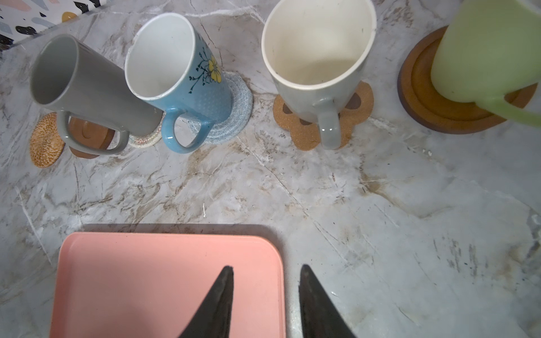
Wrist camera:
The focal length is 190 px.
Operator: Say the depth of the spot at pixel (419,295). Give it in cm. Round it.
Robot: The camera is 19 centimeters from the spot at pixel (419,295).
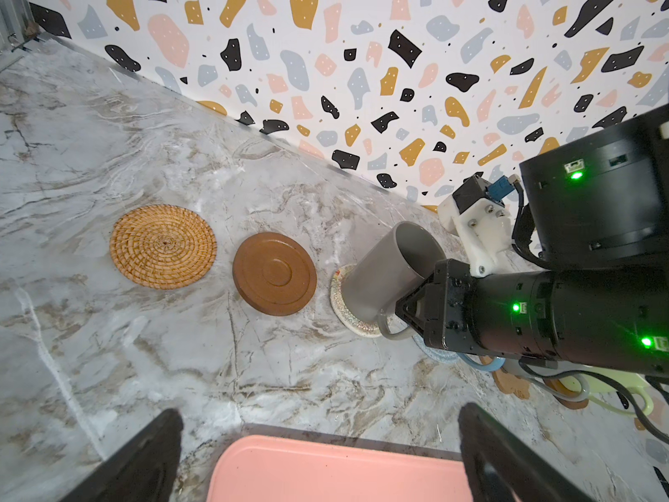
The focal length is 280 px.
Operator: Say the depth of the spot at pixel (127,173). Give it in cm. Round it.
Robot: The camera is 34 centimeters from the spot at pixel (127,173).
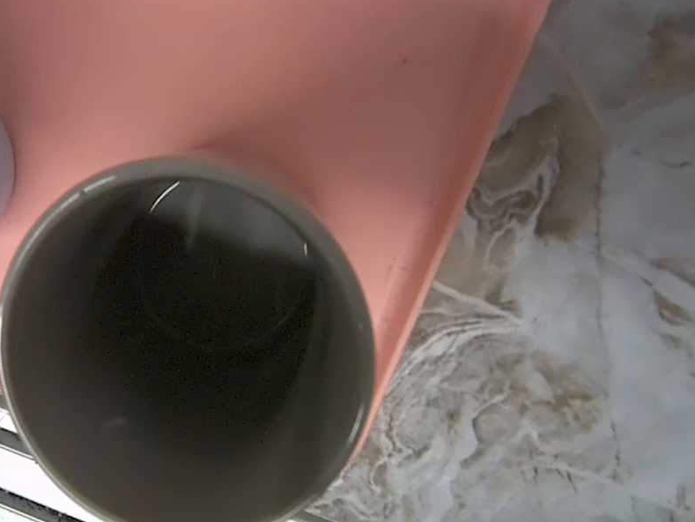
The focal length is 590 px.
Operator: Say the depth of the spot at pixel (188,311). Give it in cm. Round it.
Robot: The camera is 23 centimeters from the spot at pixel (188,311).
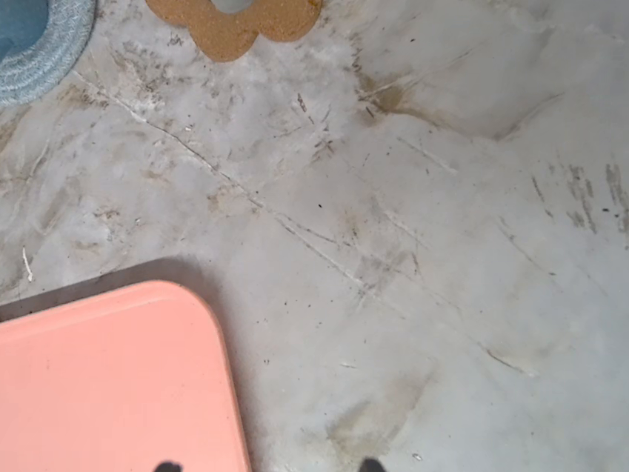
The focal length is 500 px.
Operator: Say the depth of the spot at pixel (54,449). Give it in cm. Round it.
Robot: The camera is 26 centimeters from the spot at pixel (54,449).
